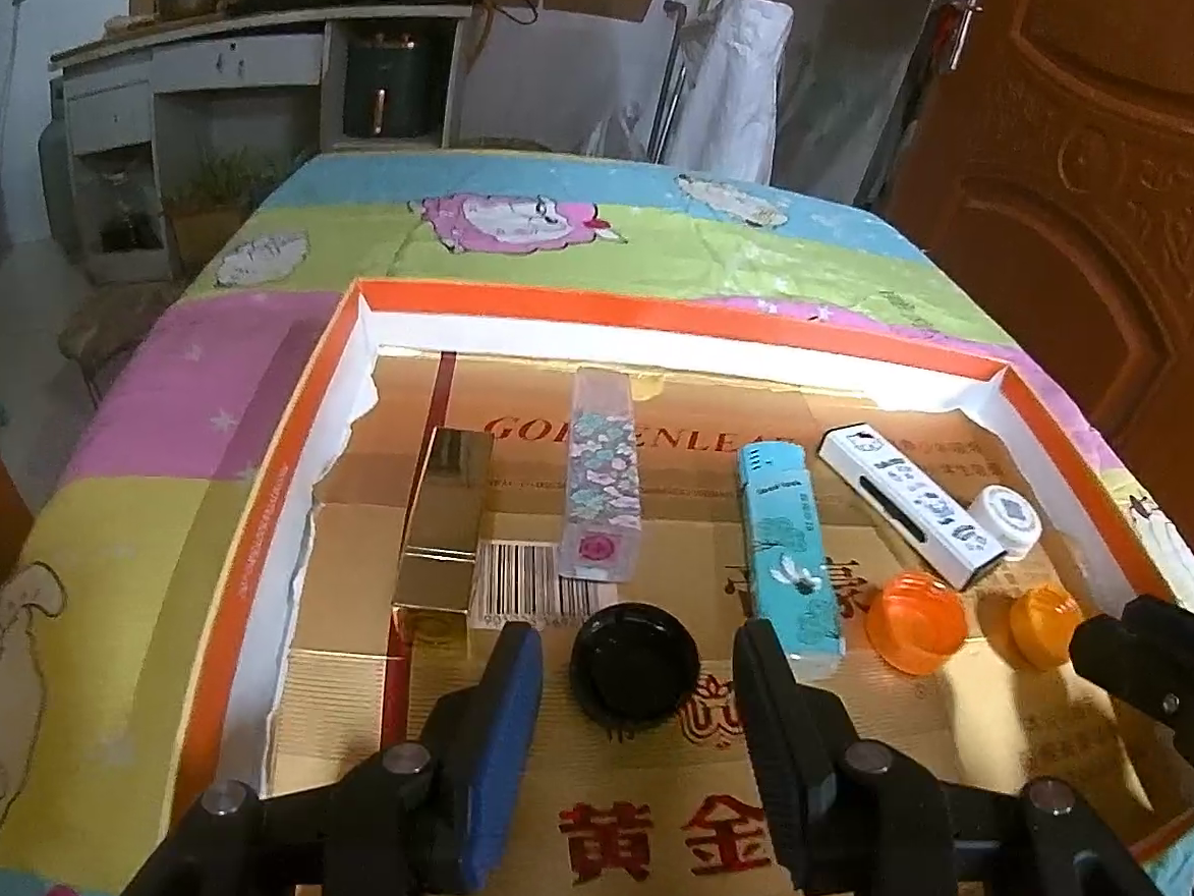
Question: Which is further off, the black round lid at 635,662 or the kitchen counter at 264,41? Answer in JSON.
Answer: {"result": "kitchen counter"}

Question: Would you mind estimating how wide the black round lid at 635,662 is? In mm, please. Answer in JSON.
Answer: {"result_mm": 31}

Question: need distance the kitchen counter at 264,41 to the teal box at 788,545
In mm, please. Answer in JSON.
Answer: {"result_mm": 1606}

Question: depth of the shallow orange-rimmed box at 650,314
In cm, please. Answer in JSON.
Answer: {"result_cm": 23.6}

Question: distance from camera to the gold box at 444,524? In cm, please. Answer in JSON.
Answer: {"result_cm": 14.7}

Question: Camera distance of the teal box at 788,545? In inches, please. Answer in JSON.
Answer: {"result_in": 6.8}

